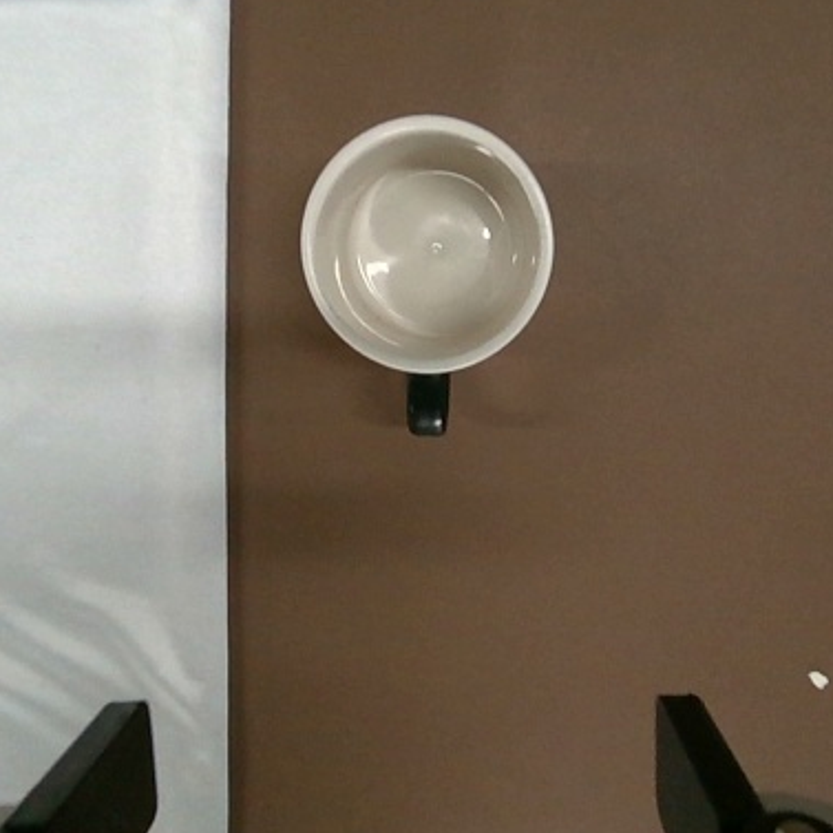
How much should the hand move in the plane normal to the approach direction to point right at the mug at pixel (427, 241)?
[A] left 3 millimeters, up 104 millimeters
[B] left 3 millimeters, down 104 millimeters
A
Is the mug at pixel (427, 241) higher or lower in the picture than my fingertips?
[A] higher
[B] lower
A
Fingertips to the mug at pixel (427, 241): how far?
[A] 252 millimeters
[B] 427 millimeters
A
